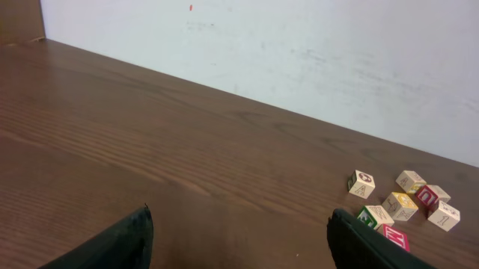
The camera is separated from the whitish block located at (444,215) by 15 inches.
In the photo, the whitish block located at (444,215) is found to the right of the gripper.
